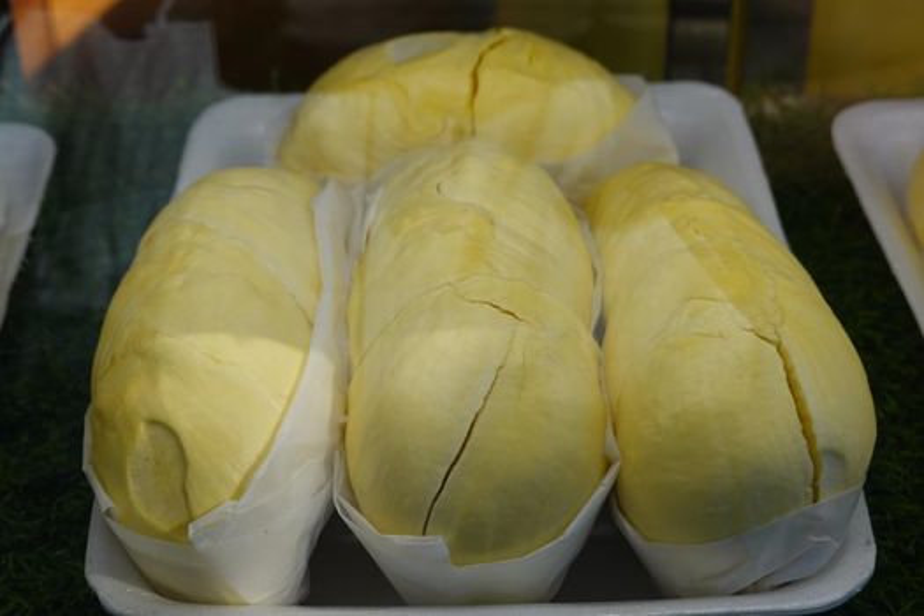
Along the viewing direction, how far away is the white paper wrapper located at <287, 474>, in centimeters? Looks like 70.1 cm.
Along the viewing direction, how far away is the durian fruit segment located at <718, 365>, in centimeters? Looks like 69.2 cm.
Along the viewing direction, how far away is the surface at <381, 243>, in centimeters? Looks like 77.6 cm.
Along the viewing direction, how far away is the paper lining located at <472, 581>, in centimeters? Looks like 68.6 cm.
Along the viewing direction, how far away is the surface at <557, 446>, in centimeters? Looks like 68.9 cm.
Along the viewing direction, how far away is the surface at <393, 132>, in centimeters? Looks like 87.0 cm.
